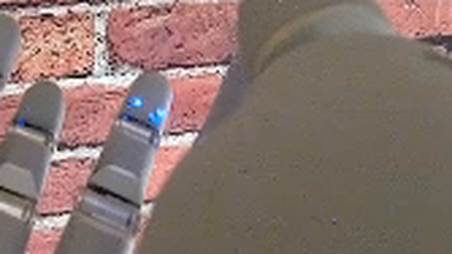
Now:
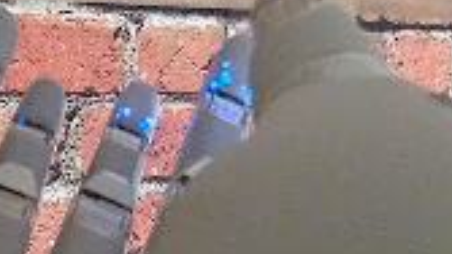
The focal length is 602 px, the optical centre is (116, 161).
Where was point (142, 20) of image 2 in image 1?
out of view
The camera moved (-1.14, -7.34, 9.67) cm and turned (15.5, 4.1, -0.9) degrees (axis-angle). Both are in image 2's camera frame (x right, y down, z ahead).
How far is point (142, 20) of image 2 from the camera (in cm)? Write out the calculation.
Same point in image 1: out of view, so can't triangulate
Depth by eye ≈ 51.6 cm
